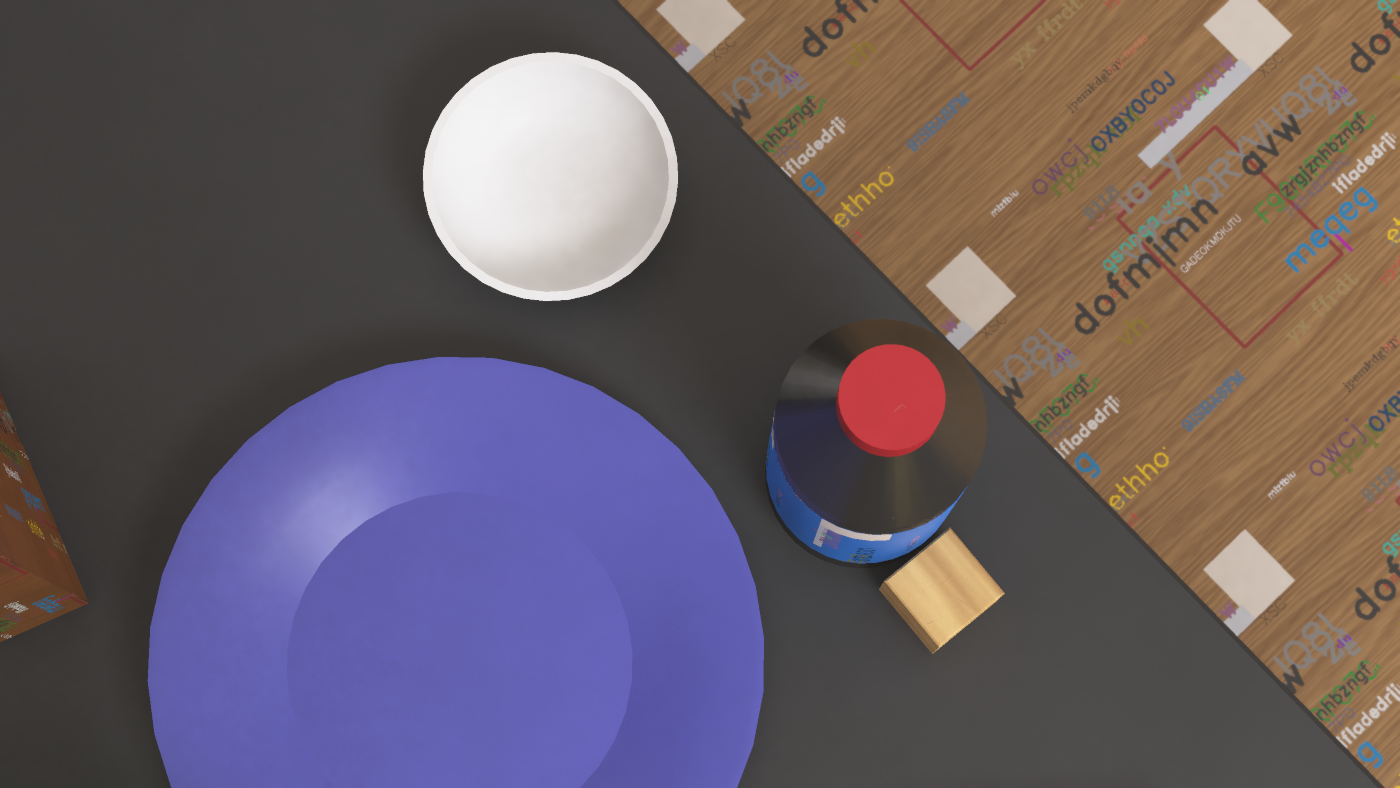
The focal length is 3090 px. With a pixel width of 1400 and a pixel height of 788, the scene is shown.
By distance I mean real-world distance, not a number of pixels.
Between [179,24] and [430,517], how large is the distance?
0.618 feet

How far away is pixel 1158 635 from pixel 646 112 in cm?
23.8

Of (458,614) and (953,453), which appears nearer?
(953,453)

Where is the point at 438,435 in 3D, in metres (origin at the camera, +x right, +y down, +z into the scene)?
(-0.085, 0.013, 1.003)

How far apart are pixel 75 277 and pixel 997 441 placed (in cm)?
30.9

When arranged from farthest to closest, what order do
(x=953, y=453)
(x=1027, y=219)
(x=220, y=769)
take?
(x=1027, y=219) > (x=220, y=769) > (x=953, y=453)

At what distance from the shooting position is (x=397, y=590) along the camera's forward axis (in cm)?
100.2

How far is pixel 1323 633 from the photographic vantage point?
6.156 feet

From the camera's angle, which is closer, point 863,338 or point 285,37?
point 863,338

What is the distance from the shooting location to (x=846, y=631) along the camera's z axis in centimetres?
100.4

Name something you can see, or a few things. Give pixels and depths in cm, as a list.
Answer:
- bottle [873, 442]: 86.1 cm
- block [941, 590]: 98.0 cm

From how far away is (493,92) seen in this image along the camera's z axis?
1.015 m

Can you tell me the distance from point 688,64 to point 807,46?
0.248 feet

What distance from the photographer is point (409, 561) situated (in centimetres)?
100.3

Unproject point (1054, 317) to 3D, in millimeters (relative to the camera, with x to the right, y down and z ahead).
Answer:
(219, -47, 1908)

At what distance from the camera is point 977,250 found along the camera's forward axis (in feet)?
6.281

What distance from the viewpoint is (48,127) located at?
103.0cm

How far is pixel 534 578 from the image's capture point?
1.003m
